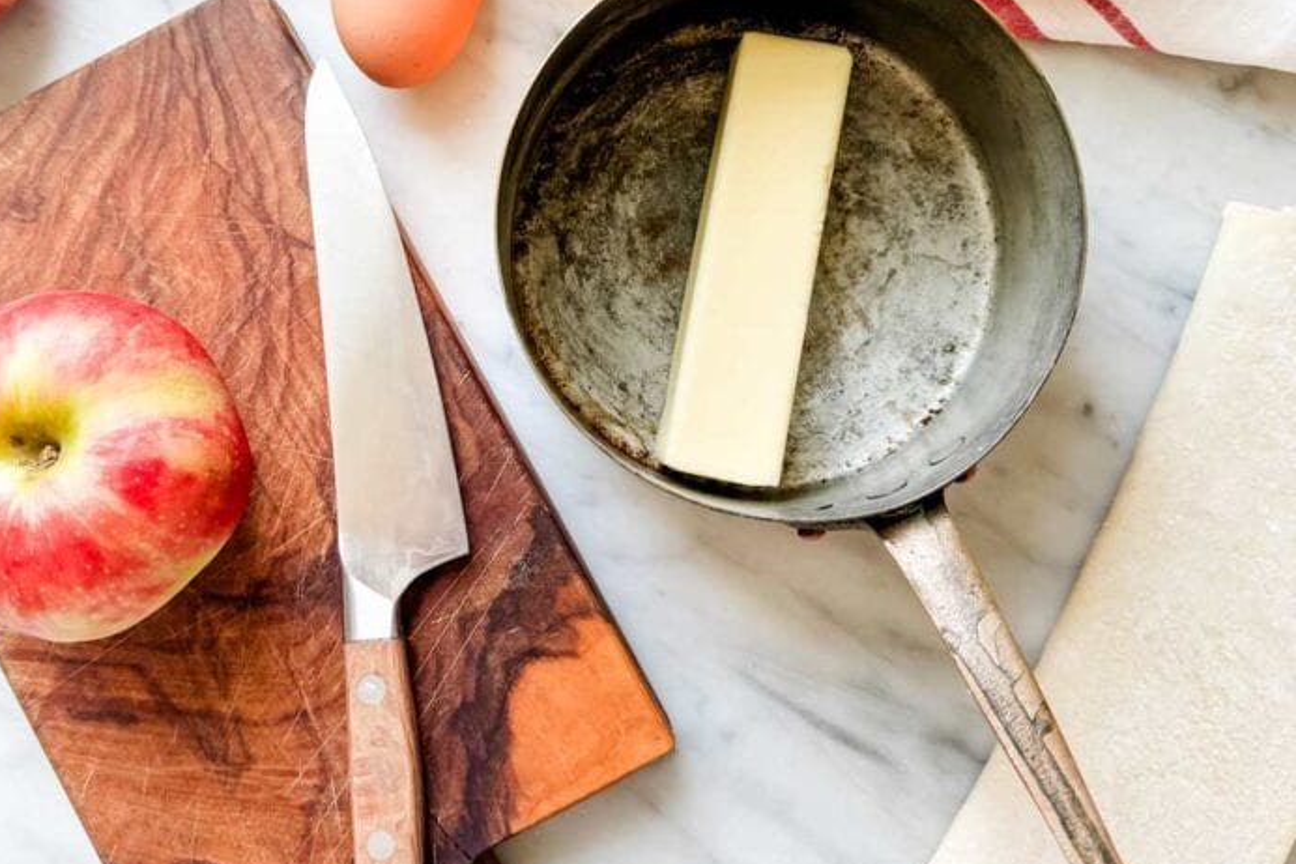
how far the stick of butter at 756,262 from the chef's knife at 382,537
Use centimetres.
About 12.0 centimetres.
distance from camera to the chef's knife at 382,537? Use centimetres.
Estimated at 62.8 centimetres.
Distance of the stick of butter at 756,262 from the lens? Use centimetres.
Somewhere near 62.4 centimetres.
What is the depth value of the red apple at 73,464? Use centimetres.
About 59.0 centimetres.
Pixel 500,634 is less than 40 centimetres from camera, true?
No.
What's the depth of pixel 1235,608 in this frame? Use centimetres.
63.7 centimetres, roughly.
